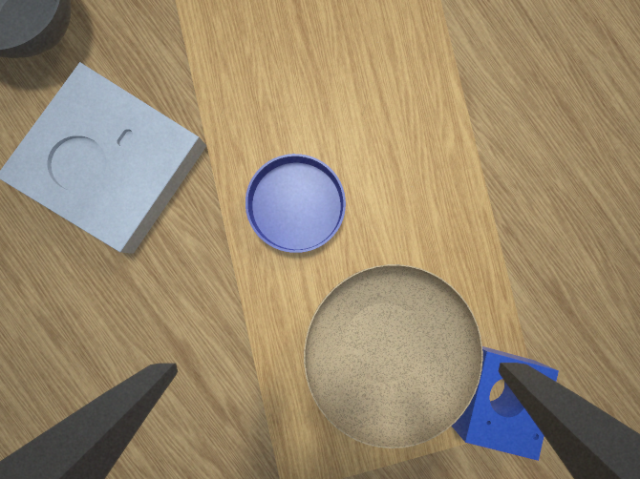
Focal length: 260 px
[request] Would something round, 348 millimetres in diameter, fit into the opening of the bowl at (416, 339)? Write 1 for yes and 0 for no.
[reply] 0
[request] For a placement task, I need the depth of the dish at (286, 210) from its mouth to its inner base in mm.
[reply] 13 millimetres
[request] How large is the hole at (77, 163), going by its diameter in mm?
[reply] 53 millimetres
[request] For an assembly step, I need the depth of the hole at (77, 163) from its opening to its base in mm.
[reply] 4 millimetres
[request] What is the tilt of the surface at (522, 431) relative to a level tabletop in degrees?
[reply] 0 degrees
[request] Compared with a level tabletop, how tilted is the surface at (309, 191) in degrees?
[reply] 0 degrees
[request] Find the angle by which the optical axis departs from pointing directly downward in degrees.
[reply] 6 degrees
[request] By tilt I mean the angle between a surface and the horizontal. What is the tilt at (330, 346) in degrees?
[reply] 27 degrees
